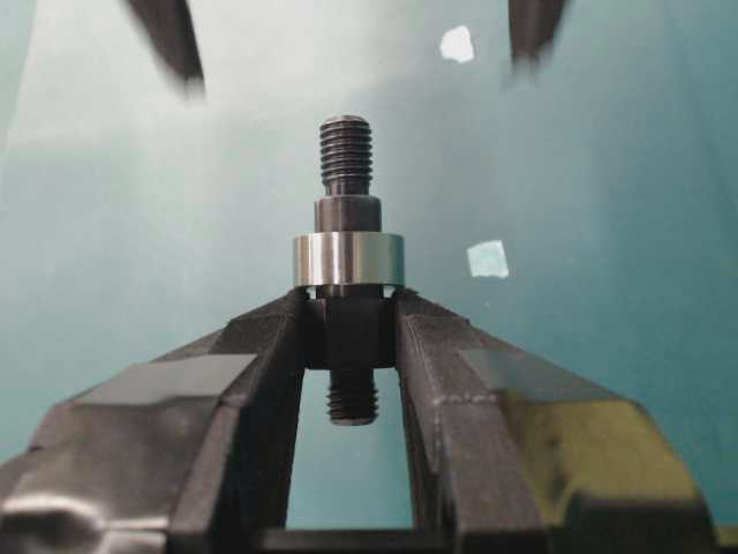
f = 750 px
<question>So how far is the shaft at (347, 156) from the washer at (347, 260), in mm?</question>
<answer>22 mm</answer>
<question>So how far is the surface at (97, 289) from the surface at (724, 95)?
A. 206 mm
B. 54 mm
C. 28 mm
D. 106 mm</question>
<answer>A</answer>
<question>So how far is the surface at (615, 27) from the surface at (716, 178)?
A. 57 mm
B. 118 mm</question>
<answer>A</answer>
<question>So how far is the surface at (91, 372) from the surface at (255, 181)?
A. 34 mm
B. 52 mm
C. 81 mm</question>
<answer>C</answer>
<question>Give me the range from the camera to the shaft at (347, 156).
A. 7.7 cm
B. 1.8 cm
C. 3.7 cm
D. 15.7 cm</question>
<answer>D</answer>
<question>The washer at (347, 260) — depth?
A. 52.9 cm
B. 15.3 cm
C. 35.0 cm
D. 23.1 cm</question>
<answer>B</answer>
